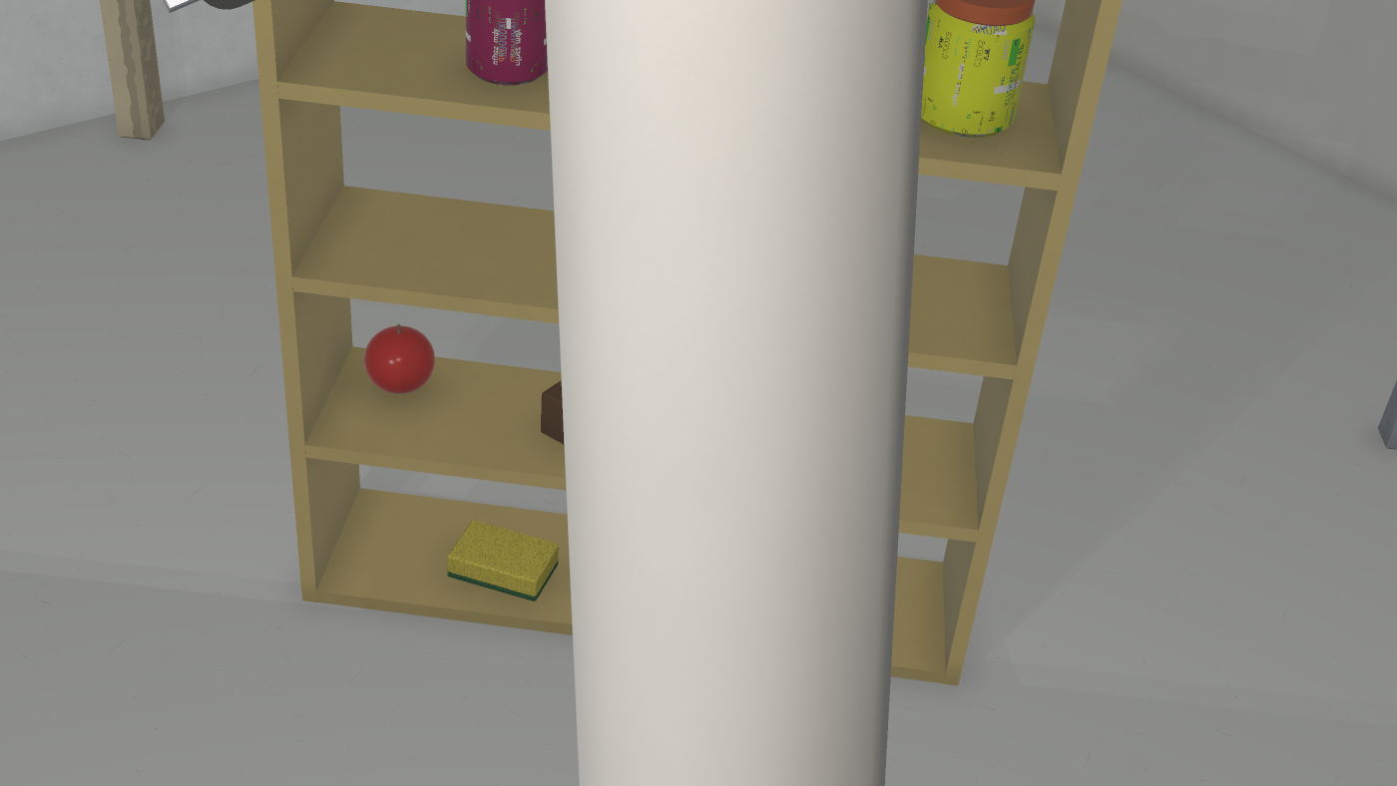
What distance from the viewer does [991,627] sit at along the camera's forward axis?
176.9 cm

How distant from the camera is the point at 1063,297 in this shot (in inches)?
91.00

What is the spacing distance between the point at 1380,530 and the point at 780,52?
1.878 metres

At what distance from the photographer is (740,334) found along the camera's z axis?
10.87 inches

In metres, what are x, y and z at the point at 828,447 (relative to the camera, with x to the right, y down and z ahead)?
(0.022, 0.009, 0.290)

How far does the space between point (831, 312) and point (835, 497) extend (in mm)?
36

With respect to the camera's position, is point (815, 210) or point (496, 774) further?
point (496, 774)

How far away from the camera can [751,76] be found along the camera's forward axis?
0.257m

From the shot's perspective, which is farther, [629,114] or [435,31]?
[435,31]

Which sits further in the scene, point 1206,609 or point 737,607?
point 1206,609

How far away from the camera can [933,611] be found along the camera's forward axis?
1.760m

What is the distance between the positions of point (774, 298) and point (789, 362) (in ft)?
0.040

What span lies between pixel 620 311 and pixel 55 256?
209.5 cm

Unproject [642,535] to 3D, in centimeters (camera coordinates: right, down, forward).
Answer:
(-1.0, 2.5, 29.8)

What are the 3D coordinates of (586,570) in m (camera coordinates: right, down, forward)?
(-0.021, 0.033, 0.314)

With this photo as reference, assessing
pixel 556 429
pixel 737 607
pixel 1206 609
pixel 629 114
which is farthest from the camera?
pixel 1206 609

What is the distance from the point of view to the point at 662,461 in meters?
0.289

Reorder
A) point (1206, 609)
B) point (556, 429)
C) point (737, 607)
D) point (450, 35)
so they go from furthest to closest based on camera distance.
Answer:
point (1206, 609), point (556, 429), point (450, 35), point (737, 607)

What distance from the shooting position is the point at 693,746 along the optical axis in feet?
1.029

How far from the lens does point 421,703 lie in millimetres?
1621

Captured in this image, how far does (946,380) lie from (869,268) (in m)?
1.869

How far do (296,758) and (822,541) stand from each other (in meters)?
1.354

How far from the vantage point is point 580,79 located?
10.63 inches
